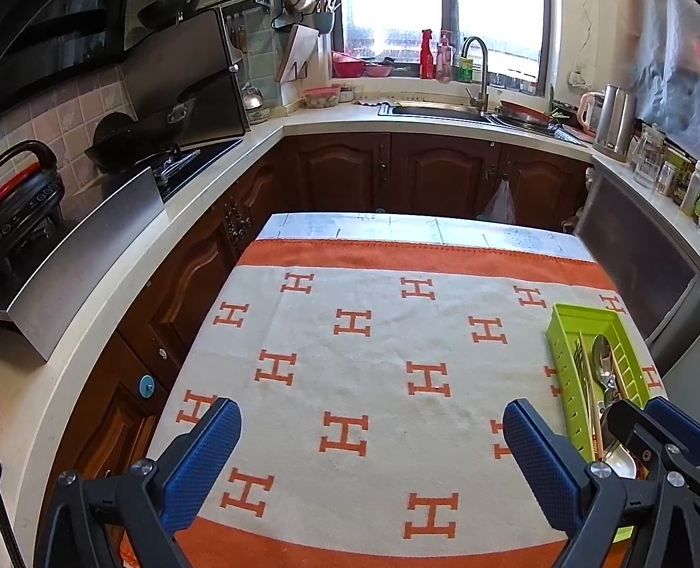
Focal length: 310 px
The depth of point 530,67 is 110.7 cm.
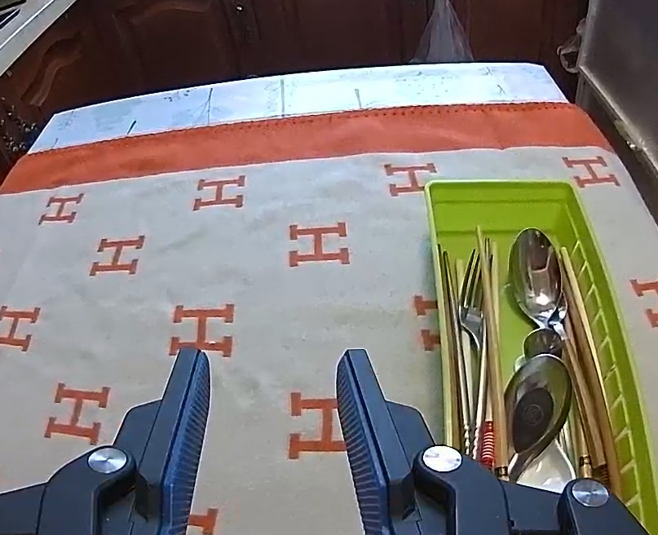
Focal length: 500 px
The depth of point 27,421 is 30.5 cm.
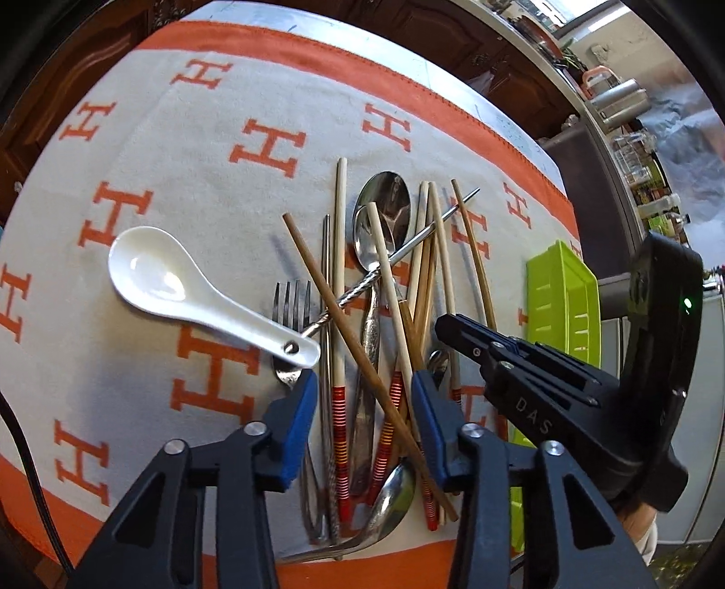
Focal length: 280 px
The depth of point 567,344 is 18.8 cm.
